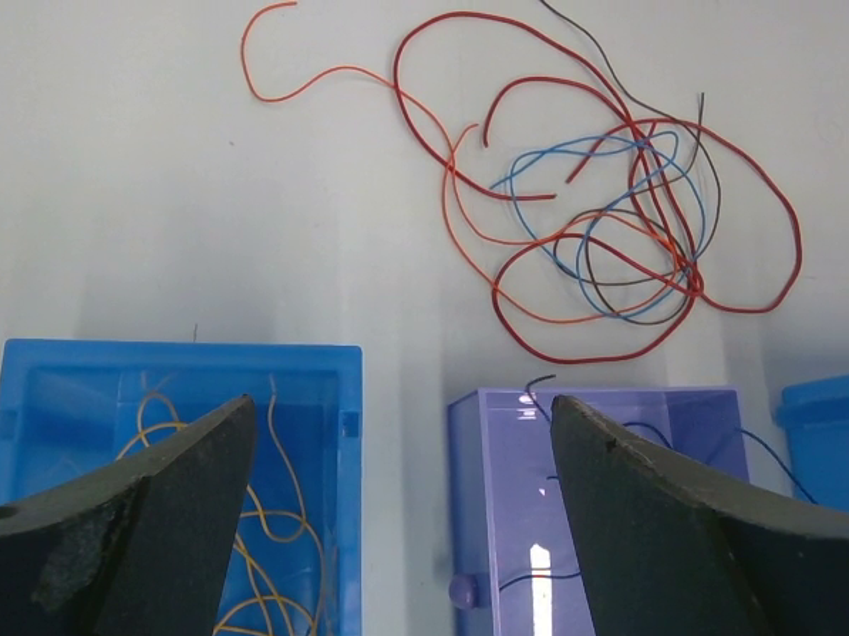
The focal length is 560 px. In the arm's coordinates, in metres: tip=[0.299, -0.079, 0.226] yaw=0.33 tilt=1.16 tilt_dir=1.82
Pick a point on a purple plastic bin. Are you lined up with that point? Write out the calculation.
Purple plastic bin: pixel (526, 632)
Where the gripper would land if lowered vertically: (362, 447)
Error right in the picture ~ 0.116 m
Error up in the picture ~ -0.104 m
Picture right, in the arm's axes = (cos(yaw), sin(yaw)) = (cos(0.33), sin(0.33)) = (0.946, 0.324)
Picture up, in the arm's axes = (-sin(yaw), cos(yaw)) = (-0.324, 0.946)
Move = error right * picture right + error up * picture up = 0.116 * (0.946, 0.324) + (-0.104) * (-0.324, 0.946) = (0.143, -0.061) m
Target = tip + move = (0.299, -0.079) + (0.143, -0.061) = (0.442, -0.140) m
Distance to move = sqrt(0.143**2 + (-0.061)**2) = 0.155 m
Lined up (within 0.02 m)? 0.155 >= 0.02, so no
